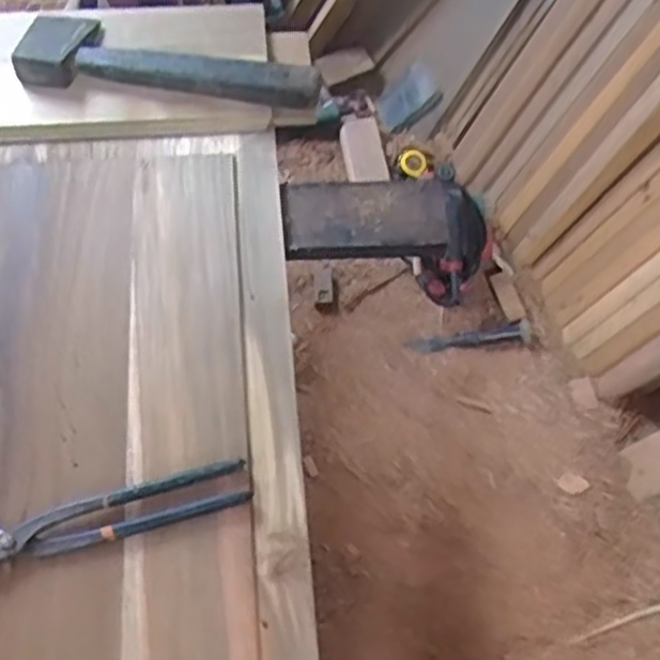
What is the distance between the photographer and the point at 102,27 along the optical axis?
0.908 m

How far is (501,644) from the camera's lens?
4.024ft

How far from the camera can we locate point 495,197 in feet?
4.855

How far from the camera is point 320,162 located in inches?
62.30

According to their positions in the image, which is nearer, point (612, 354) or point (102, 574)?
point (102, 574)

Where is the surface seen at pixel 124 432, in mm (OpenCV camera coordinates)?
(-180, 90, 691)

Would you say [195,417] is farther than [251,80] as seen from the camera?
No

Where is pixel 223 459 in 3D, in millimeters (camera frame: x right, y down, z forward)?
(-92, 112, 681)

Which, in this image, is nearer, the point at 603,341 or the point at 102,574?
the point at 102,574

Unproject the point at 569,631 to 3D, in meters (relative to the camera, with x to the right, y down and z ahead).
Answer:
(0.377, 0.475, 1.229)

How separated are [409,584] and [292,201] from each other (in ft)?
2.376

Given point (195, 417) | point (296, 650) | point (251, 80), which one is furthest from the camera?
point (251, 80)

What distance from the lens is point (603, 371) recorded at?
1454mm

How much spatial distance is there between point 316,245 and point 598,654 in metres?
0.834

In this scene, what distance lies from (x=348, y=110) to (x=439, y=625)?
98.6 cm

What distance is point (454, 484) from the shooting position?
1353 millimetres

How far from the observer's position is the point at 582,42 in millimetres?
1137

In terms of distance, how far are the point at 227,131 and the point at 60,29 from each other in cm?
22.4

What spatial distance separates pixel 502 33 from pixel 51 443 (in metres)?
1.039

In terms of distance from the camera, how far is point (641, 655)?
47.62 inches

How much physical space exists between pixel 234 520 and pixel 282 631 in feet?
0.319

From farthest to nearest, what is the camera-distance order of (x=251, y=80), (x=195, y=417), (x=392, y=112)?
(x=392, y=112), (x=251, y=80), (x=195, y=417)

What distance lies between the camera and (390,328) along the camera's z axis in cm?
150.2
